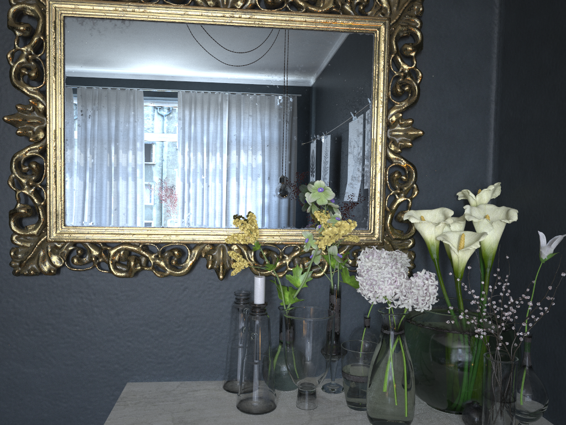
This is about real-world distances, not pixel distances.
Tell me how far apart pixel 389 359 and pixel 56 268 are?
840 mm

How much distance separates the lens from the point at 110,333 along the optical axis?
129 centimetres

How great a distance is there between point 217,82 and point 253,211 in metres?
0.34

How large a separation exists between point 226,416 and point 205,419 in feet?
0.16

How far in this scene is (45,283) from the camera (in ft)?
4.14

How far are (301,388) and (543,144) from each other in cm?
81

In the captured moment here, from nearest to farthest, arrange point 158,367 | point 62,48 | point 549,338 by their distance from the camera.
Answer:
point 549,338, point 62,48, point 158,367

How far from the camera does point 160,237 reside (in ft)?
4.11

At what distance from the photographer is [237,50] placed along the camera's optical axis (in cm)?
126

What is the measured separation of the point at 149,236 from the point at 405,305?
66 cm

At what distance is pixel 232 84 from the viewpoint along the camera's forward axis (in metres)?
1.26

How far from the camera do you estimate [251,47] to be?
126cm

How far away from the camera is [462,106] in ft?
4.43

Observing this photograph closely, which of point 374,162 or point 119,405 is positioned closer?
point 119,405

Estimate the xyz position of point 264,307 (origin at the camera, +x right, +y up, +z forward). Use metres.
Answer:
(-0.04, -0.20, 1.15)

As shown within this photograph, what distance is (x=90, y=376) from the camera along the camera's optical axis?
50.6 inches

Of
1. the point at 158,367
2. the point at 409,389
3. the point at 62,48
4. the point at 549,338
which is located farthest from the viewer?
the point at 158,367

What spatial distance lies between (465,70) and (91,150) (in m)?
1.02

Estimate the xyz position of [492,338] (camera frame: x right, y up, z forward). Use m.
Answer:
(0.46, -0.26, 1.07)

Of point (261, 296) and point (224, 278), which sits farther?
point (224, 278)

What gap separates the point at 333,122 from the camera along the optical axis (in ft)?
4.25

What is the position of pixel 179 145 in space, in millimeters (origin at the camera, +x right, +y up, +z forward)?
(-265, 191, 1258)
